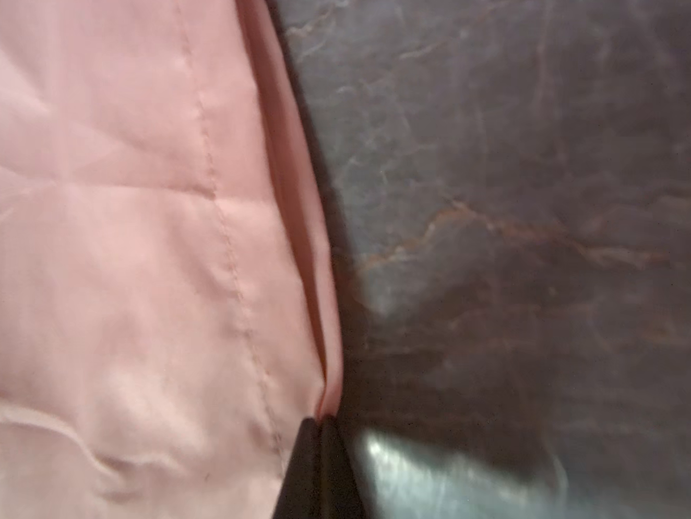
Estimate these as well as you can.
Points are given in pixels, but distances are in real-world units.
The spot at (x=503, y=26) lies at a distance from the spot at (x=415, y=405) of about 9.5 cm.
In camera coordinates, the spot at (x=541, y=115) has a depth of 8.7 cm.
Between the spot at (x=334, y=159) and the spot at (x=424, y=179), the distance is 2.5 cm.
